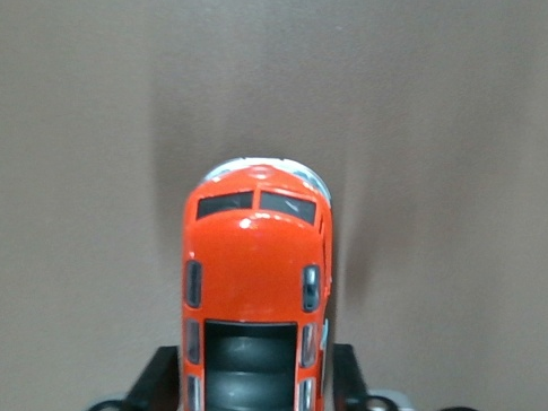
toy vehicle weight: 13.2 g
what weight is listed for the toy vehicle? The toy vehicle's listed weight is 13.2 g.
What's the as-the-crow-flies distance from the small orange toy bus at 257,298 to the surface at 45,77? Just about 11.8 cm.
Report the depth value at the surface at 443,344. Roughly 18.0 cm from the viewpoint.
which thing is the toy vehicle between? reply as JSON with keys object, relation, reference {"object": "toy vehicle", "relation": "between", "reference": "black gripper fingers"}
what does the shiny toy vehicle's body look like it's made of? painted metal or glossy plastic
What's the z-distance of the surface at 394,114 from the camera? 16.4 cm.
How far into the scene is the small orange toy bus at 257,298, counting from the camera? I'd say 12.7 cm.
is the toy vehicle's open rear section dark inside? yes, it's dark
